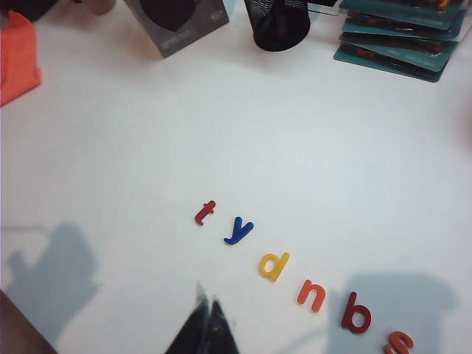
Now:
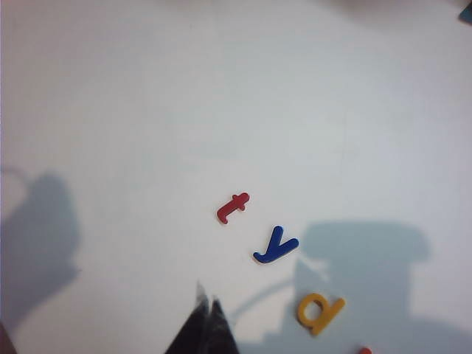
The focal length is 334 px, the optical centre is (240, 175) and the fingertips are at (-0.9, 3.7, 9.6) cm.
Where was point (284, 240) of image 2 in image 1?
[243, 225]
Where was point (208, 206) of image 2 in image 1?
[187, 216]
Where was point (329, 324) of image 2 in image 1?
[281, 271]
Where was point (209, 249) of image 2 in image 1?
[192, 245]
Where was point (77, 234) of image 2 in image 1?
[94, 260]
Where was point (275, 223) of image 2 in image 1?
[235, 215]
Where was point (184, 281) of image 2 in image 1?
[179, 277]
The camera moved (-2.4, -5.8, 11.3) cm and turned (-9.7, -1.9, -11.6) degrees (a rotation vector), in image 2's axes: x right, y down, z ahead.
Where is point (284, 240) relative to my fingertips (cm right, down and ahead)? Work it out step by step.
Match in image 1: (243, 225)
Lens distortion: small
With the camera's turn undone = (243, 225) rotated by (9.7, 1.9, 11.6) degrees = (250, 169)
Parallax in y = 169 - 240 = -71 px
Pixels from centre = 169 - 175 = -6 px
Depth = (focal length × move down - pixels from centre × move ahead) / parallax = (334 × (-5.8) - (-6) × 11.3) / (-71) = (-1937.2 - (-67.8)) / (-71) = -1869.4 / (-71) = 26.3 cm
Right of the camera = (x - centre x) × depth / focal length = (284 - 240) × 26.3 / 334 = 3.5 cm
Down from the camera = (y - centre y) × depth / focal length = (240 - 175) × 26.3 / 334 = 5.1 cm
Offset = (right, down, depth) - fingertips = (3.5, 5.1, 26.3) - (-0.9, 3.7, 9.6) = (4.4, 1.4, 16.7) cm
If I closed now, would that point be between the fingertips? no
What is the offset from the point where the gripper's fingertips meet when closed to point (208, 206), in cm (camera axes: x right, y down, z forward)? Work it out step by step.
Match in image 1: (187, 216)
Lens distortion: small
With the camera's turn undone = (187, 216) rotated by (9.7, 1.9, 11.6) degrees = (197, 149)
Parallax in y = 149 - 206 = -57 px
Pixels from centre = 149 - 175 = -26 px
Depth = (focal length × move down - pixels from centre × move ahead) / parallax = (334 × (-5.8) - (-26) × 11.3) / (-57) = (-1937.2 - (-293.8)) / (-57) = -1643.4 / (-57) = 28.8 cm
Right of the camera = (x - centre x) × depth / focal length = (208 - 240) × 28.8 / 334 = -2.8 cm
Down from the camera = (y - centre y) × depth / focal length = (206 - 175) × 28.8 / 334 = 2.7 cm
Offset = (right, down, depth) - fingertips = (-2.8, 2.7, 28.8) - (-0.9, 3.7, 9.6) = (-1.9, -1.0, 19.2) cm
If I closed now, would that point be between the fingertips? no
